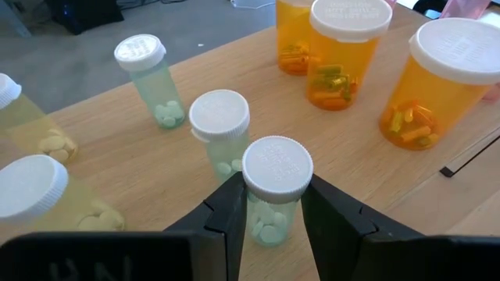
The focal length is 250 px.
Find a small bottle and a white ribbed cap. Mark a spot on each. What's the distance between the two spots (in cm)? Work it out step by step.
Small bottle: pixel (139, 51), depth ≈ 13.6 cm
White ribbed cap: pixel (33, 176), depth ≈ 9.5 cm
Gap across the image ≈ 6.6 cm
Depth gap = 13.6 - 9.5 = 4.1 cm
Total distance = sqrt(gap across the image^2 + depth gap^2) = sqrt(6.6^2 + 4.1^2) = 7.8 cm
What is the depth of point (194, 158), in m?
0.161
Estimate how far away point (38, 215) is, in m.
0.092
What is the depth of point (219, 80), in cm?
20.7
